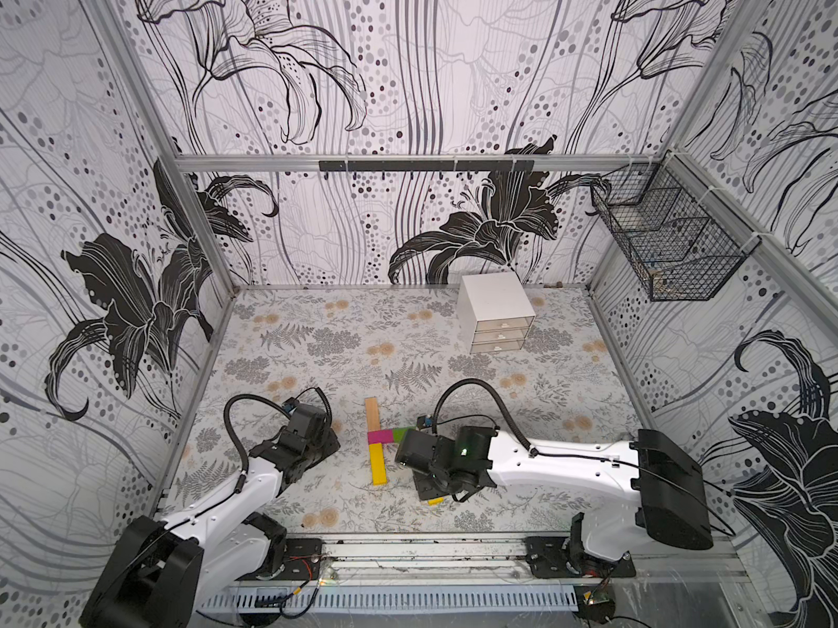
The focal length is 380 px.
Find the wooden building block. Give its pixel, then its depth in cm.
(372, 407), 95.6 cm
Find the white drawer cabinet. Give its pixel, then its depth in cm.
(496, 312), 98.1 cm
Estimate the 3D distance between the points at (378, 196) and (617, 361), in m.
0.808
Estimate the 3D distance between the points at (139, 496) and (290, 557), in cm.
38.6
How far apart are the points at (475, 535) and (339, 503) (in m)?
0.290
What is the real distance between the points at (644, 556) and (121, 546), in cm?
89.3
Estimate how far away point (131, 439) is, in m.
0.822
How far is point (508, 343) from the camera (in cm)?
106.3
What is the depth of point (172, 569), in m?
0.409
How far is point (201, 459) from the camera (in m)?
0.891
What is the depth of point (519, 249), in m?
1.176
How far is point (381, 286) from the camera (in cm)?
127.4
